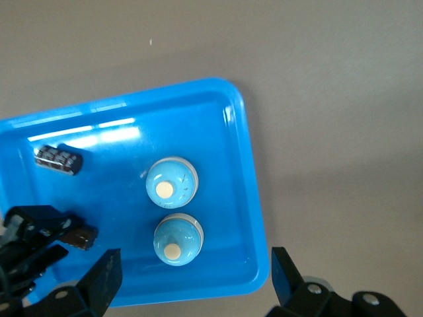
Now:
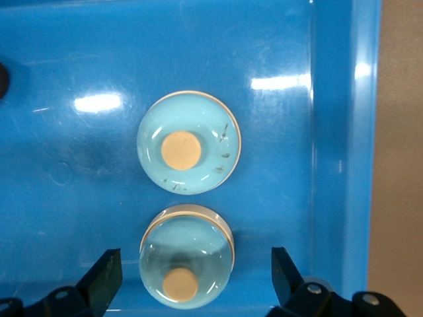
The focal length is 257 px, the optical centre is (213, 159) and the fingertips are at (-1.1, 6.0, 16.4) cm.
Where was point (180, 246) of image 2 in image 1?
[171, 233]
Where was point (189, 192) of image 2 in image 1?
[172, 207]
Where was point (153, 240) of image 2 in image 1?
[158, 231]
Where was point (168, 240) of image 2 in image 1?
[165, 231]
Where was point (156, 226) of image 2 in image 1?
[160, 225]
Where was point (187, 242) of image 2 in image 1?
[174, 231]
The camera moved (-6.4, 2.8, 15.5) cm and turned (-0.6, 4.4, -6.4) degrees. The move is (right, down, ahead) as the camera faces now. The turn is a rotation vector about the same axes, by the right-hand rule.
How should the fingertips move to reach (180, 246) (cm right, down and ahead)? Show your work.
In image 1: (171, 233)
Lens distortion: small
With the camera's turn undone = (171, 233) rotated by (0.6, -4.4, 6.4) degrees = (143, 225)
Parallax in x = 143 - 180 = -37 px
Pixels from centre = 143 - 213 = -70 px
Depth = (focal length * move right - pixels from centre * move ahead) / parallax = (257 * (-6.4) - (-70) * 15.5) / (-37) = (-1644.8 - (-1085)) / (-37) = -559.8 / (-37) = 15.1 cm
Right of the camera = (x - centre x) * depth / focal length = (180 - 213) * 15.1 / 257 = -1.9 cm
Down from the camera = (y - centre y) * depth / focal length = (246 - 159) * 15.1 / 257 = 5.1 cm
From the fingertips = (right, down, depth) - fingertips = (-1.9, 5.1, 15.1) - (-1.1, 6.0, 16.4) = (-0.8, -0.9, -1.3) cm
Between the fingers? maybe
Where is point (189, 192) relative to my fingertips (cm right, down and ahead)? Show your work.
In image 1: (172, 207)
Lens distortion: small
With the camera's turn undone = (172, 207) rotated by (0.6, -4.4, 6.4) degrees = (147, 199)
Parallax in x = 147 - 189 = -42 px
Pixels from centre = 147 - 213 = -66 px
Depth = (focal length * move right - pixels from centre * move ahead) / parallax = (257 * (-6.4) - (-66) * 15.5) / (-42) = (-1644.8 - (-1023)) / (-42) = -621.8 / (-42) = 14.8 cm
Right of the camera = (x - centre x) * depth / focal length = (189 - 213) * 14.8 / 257 = -1.4 cm
Down from the camera = (y - centre y) * depth / focal length = (192 - 159) * 14.8 / 257 = 1.9 cm
From the fingertips = (right, down, depth) - fingertips = (-1.4, 1.9, 14.8) - (-1.1, 6.0, 16.4) = (-0.3, -4.1, -1.6) cm
Between the fingers? no
